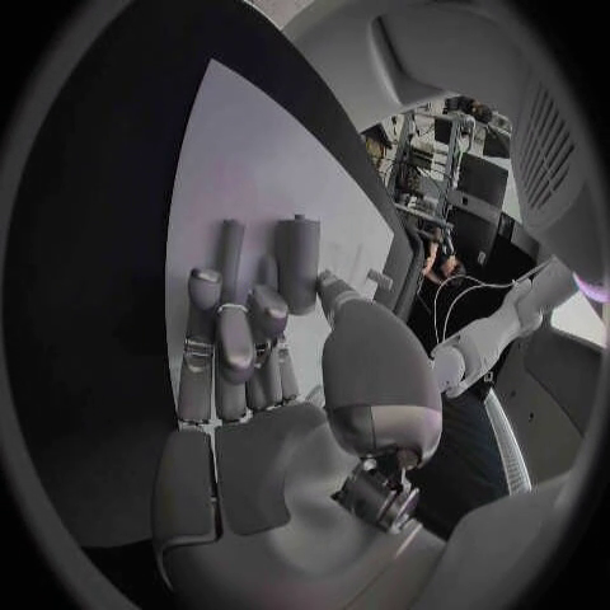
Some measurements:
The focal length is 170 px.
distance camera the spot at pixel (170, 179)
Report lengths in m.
0.074 metres.
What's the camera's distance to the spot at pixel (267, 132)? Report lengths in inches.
The camera is 3.9 inches from the spot at pixel (267, 132).
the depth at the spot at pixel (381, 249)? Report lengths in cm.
I'd estimate 31.6 centimetres.
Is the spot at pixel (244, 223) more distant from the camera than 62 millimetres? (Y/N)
Y
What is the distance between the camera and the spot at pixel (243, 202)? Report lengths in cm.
Somewhere near 10.8 centimetres.
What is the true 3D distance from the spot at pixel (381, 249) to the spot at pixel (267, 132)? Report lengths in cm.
About 28.5 centimetres apart.
